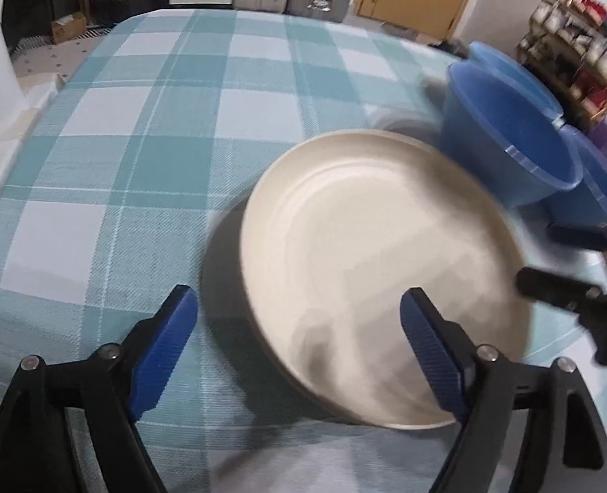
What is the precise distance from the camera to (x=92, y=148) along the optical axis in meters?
0.20

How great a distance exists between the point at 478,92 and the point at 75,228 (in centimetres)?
43.9

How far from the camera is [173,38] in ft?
1.03

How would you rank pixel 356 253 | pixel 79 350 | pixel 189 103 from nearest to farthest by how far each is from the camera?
1. pixel 79 350
2. pixel 356 253
3. pixel 189 103

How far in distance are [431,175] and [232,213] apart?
17.1 centimetres

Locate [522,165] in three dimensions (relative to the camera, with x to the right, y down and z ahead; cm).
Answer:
(18.2, -5.9, 19.5)

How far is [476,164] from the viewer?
246 millimetres

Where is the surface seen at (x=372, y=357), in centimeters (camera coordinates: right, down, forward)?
(4.0, 6.6, 16.7)

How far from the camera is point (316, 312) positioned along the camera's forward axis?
0.572 feet

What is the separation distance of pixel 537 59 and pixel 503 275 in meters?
2.12

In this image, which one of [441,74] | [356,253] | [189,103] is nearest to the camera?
[356,253]

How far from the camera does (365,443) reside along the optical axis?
146 millimetres

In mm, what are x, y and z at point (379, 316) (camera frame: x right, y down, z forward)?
(47, 44, 181)

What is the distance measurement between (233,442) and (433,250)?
187 millimetres

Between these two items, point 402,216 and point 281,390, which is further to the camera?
point 402,216

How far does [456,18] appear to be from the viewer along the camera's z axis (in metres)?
2.04

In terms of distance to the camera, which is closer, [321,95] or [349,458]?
[349,458]

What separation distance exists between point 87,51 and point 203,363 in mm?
1876

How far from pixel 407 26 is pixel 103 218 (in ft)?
9.86

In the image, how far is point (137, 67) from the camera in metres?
0.27

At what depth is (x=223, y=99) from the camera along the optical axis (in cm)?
26.4

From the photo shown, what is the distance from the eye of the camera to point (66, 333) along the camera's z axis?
0.13 metres
